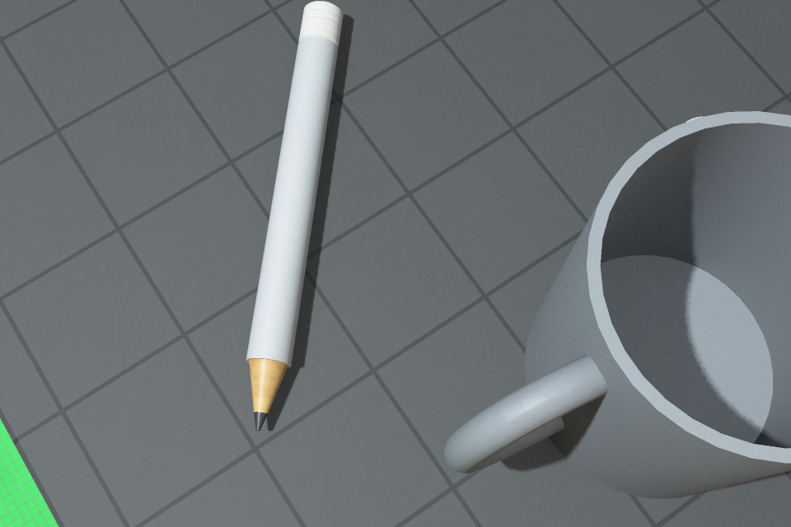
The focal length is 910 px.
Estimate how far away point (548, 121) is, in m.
0.318
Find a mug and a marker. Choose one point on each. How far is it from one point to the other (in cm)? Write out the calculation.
Mug: pixel (671, 319), depth: about 29.2 cm
Marker: pixel (292, 205), depth: about 29.3 cm
Gap in the image plane: about 12.6 cm
Depth gap = 29.3 - 29.2 = 0.1 cm
Distance = sqrt(gap in the image plane^2 + depth gap^2) = sqrt(12.6^2 + 0.1^2) = 12.6 cm
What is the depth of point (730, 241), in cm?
27.2
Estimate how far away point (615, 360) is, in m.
0.193
